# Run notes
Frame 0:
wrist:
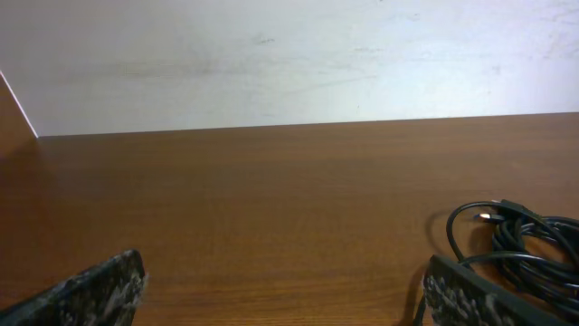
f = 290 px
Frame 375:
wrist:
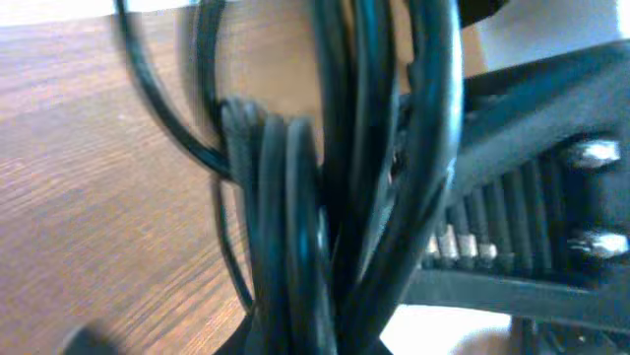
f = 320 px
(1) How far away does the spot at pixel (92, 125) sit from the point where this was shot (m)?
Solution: 0.349 m
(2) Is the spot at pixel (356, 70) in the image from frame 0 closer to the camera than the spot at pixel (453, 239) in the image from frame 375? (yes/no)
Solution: No
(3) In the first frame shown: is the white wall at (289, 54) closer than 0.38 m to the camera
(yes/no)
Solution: No
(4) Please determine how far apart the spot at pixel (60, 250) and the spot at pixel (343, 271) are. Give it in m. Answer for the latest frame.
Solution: 0.294 m
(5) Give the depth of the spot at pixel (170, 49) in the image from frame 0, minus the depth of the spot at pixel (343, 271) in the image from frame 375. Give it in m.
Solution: 0.474 m
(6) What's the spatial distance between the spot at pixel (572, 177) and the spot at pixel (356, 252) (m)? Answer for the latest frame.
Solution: 0.062 m
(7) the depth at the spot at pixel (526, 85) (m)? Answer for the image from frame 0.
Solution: 0.584 m
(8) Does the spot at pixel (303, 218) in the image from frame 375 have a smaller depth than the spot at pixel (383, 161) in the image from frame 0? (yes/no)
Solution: Yes
